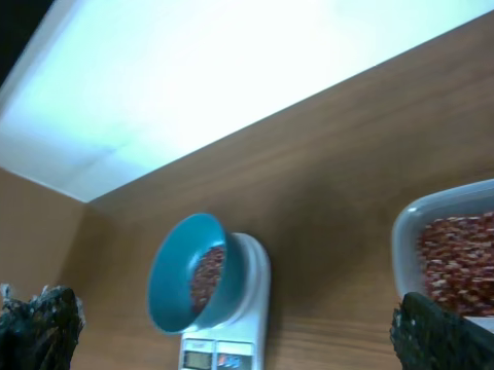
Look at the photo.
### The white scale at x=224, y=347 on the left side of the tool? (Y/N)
Y

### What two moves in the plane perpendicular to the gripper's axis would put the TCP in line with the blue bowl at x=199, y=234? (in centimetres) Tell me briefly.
Shift 6.9 centimetres to the left and 22.1 centimetres down.

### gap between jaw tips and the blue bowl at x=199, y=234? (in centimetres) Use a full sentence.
From the fingertips, the distance to the blue bowl at x=199, y=234 comes to 44.2 centimetres.

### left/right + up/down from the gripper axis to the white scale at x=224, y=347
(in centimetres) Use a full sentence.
The gripper should go 2.4 centimetres to the left and 32.2 centimetres down.

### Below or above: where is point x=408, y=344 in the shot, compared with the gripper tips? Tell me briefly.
Point x=408, y=344 appears below the gripper tips in the shot.

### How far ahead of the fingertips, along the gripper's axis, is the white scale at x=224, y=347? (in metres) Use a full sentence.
Along the tool axis, the white scale at x=224, y=347 sits beyond the tool tip by 0.249 metres.

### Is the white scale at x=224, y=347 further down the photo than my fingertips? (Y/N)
Y.

